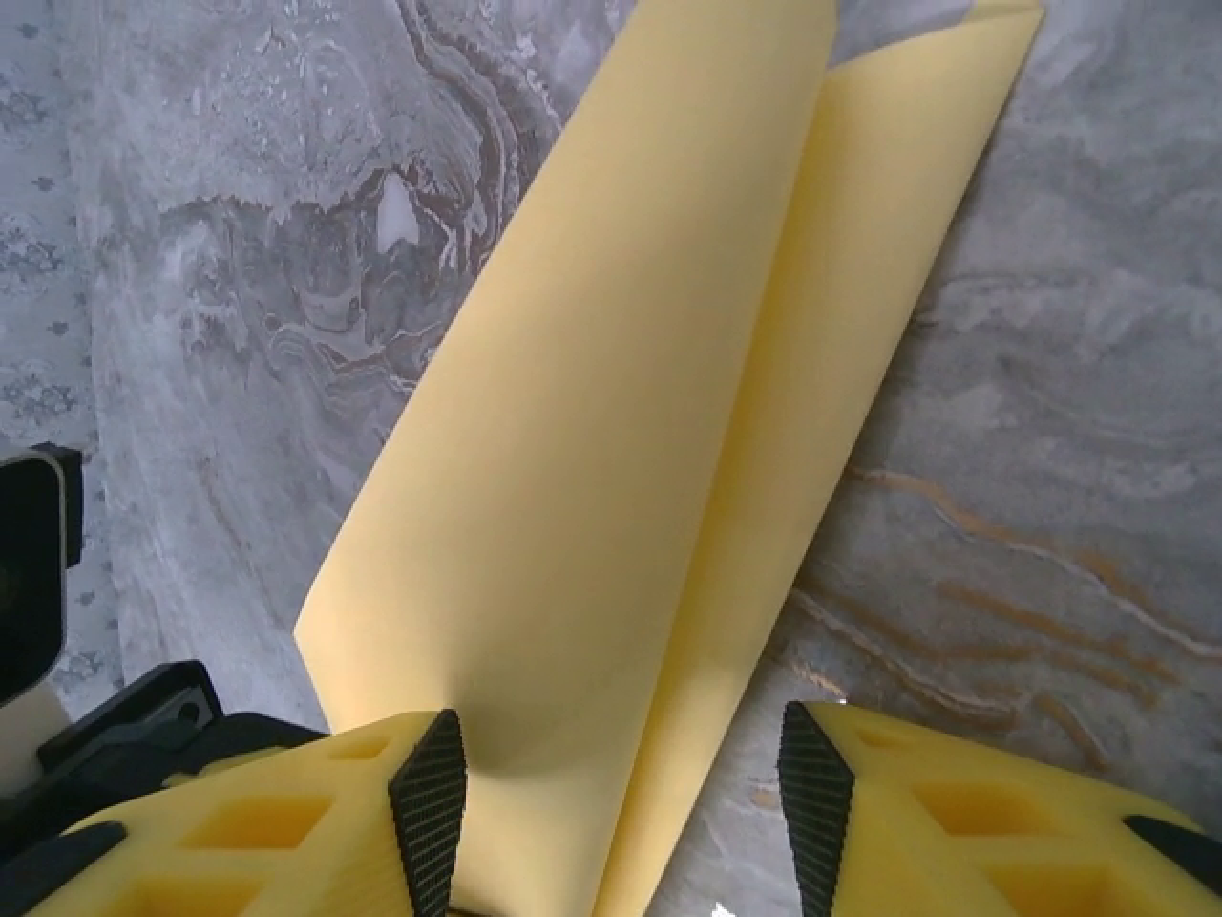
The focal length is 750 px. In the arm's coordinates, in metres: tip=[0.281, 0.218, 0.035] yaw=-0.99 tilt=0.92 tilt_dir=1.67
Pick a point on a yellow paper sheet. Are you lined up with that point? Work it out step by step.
Yellow paper sheet: at (579, 530)
Spot straight below the gripper: (672, 721)
Offset right in the image ~ -0.003 m
Offset up in the image ~ 0.026 m
Image right, in the arm's axes = (cos(yaw), sin(yaw)) = (cos(-0.99), sin(-0.99)) = (0.549, -0.836)
Image up, in the arm's axes = (-sin(yaw), cos(yaw)) = (0.836, 0.549)
Move = offset right * image right + offset up * image up = -0.003 * (0.549, -0.836) + 0.026 * (0.836, 0.549) = (0.020, 0.017) m
New position = tip + move = (0.281, 0.218) + (0.020, 0.017) = (0.301, 0.235) m
Length of the move = sqrt(0.020**2 + 0.017**2) = 0.026 m
Lined up (within 0.02 m)? 0.026 >= 0.02, so no
